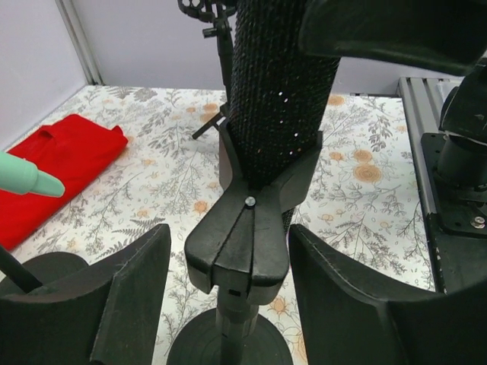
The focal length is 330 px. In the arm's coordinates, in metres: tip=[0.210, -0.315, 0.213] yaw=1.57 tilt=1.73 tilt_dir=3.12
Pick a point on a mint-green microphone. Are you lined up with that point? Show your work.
Mint-green microphone: at (4, 171)
Going straight down, the gripper lands at: (231, 227)
Offset right in the image ~ -0.200 m
Offset up in the image ~ 0.117 m
Image right, in the arm's axes = (cos(yaw), sin(yaw)) = (cos(1.57), sin(1.57)) = (0.001, 1.000)
Image up, in the arm's axes = (-sin(yaw), cos(yaw)) = (-1.000, 0.001)
Move = offset right * image right + offset up * image up = -0.200 * (0.001, 1.000) + 0.117 * (-1.000, 0.001) = (-0.117, -0.200) m
New position = tip + move = (0.210, -0.315) + (-0.117, -0.200) = (0.093, -0.515) m
Length of the move = sqrt((-0.117)**2 + (-0.200)**2) = 0.232 m
Lined up (within 0.02 m)? 0.232 >= 0.02, so no
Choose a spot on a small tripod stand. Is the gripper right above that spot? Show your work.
Small tripod stand: at (219, 30)
Going straight down, the gripper lands at: (231, 227)
Offset right in the image ~ -0.018 m
Offset up in the image ~ 0.325 m
Image right, in the arm's axes = (cos(yaw), sin(yaw)) = (cos(1.57), sin(1.57)) = (0.001, 1.000)
Image up, in the arm's axes = (-sin(yaw), cos(yaw)) = (-1.000, 0.001)
Move = offset right * image right + offset up * image up = -0.018 * (0.001, 1.000) + 0.325 * (-1.000, 0.001) = (-0.325, -0.018) m
New position = tip + move = (0.210, -0.315) + (-0.325, -0.018) = (-0.115, -0.333) m
Length of the move = sqrt((-0.325)**2 + (-0.018)**2) = 0.325 m
Lined up (within 0.02 m)? 0.325 >= 0.02, so no
